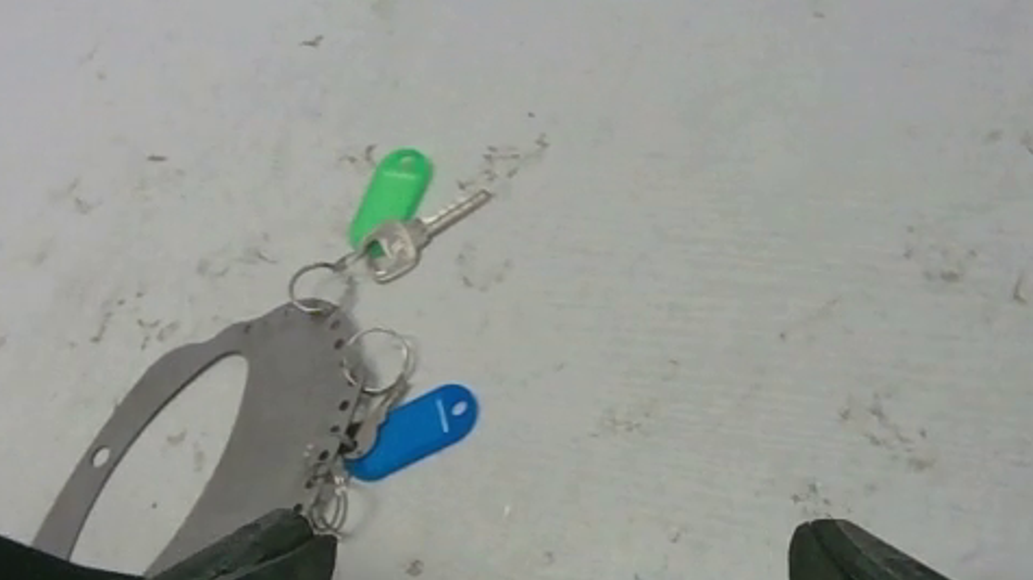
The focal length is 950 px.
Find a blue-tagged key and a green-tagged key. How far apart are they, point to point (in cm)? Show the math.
Blue-tagged key: pixel (429, 424), depth ≈ 31.1 cm
Green-tagged key: pixel (405, 170), depth ≈ 37.1 cm
Offset in the image plane ≈ 10.1 cm
Depth offset = 37.1 - 31.1 = 6.0 cm
Straight-line distance = sqrt(offset in the image plane^2 + depth offset^2) = sqrt(10.1^2 + 6.0^2) = 11.7 cm
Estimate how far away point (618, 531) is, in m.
0.27
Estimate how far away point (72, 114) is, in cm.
49.4
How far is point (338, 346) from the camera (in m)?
0.34
